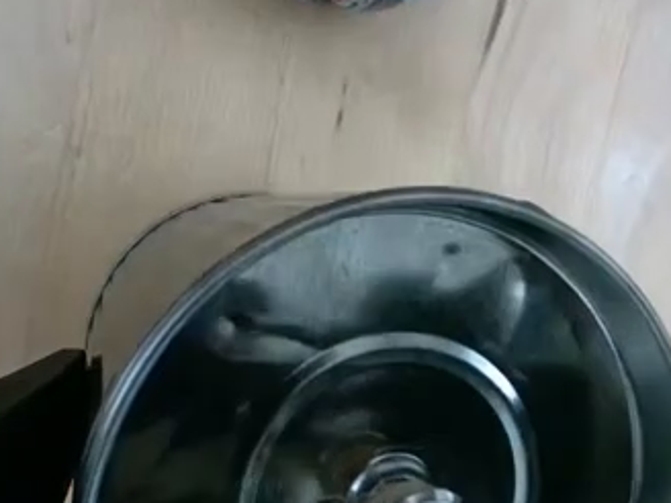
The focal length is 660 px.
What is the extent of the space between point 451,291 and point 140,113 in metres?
0.085

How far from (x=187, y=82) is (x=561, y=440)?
10.0 cm

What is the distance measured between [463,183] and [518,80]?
2.9cm

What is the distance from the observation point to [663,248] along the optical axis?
19.6 cm

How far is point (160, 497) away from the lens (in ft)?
0.241

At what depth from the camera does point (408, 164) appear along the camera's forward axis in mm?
162

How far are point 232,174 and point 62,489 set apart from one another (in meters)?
0.076

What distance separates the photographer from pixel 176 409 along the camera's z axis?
73mm

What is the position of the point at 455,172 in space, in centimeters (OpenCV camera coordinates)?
(2.9, -1.9, 16.7)

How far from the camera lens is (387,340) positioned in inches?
3.12

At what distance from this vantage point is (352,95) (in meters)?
0.154

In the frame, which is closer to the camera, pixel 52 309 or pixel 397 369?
pixel 397 369

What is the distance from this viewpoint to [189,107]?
0.140 metres

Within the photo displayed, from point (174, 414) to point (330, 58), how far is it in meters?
0.101

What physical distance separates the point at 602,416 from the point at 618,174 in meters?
0.115

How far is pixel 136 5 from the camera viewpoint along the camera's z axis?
134mm

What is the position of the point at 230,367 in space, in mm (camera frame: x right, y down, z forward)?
(-12, 13, 74)

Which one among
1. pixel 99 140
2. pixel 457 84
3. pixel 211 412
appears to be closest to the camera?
pixel 211 412

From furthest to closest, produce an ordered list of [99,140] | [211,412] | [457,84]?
[457,84] > [99,140] > [211,412]

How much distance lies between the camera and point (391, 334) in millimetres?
79

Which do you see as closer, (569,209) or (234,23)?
(234,23)

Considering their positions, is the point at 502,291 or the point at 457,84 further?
the point at 457,84

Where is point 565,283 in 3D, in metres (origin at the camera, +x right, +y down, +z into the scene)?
(0.028, 0.004, 0.085)
